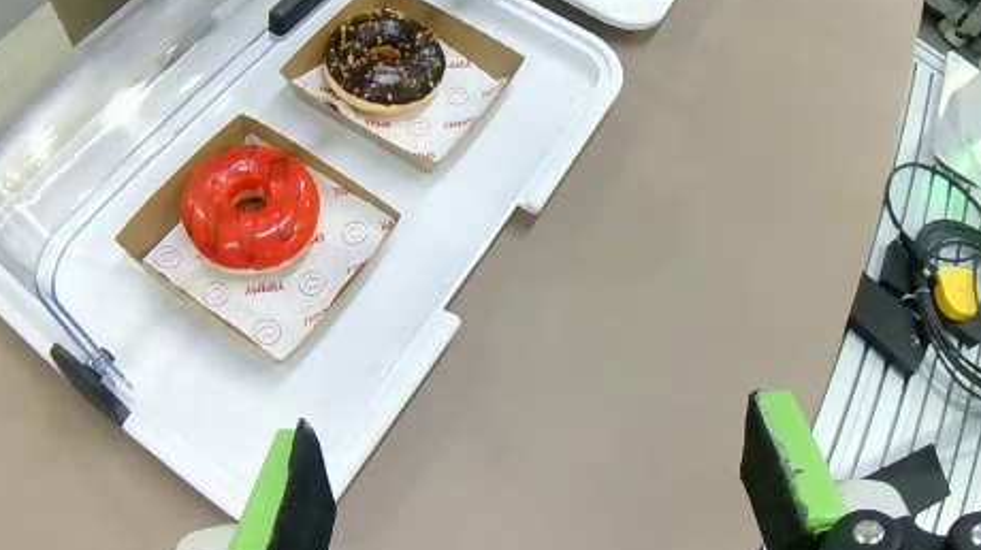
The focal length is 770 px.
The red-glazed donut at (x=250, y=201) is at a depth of 0.497m.
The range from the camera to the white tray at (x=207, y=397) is 0.452m.
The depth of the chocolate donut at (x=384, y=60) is 0.577m.
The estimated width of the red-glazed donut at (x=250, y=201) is 0.091m.
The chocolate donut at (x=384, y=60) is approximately 0.092m in width.
